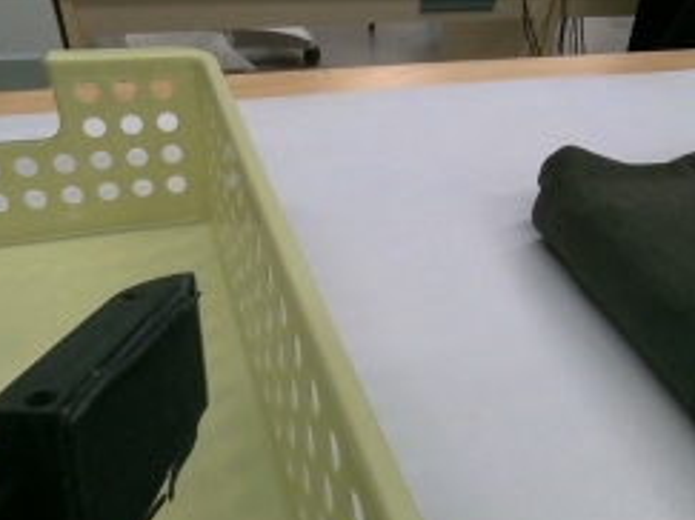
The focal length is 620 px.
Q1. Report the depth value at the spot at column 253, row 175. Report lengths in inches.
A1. 7.6

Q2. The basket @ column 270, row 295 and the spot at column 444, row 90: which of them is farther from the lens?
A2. spot at column 444, row 90

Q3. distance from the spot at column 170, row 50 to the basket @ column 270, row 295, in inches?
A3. 5.8

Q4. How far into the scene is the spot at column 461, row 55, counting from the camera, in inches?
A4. 80.9

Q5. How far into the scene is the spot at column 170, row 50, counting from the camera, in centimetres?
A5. 27.3

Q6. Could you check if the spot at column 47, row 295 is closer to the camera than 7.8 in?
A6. nope

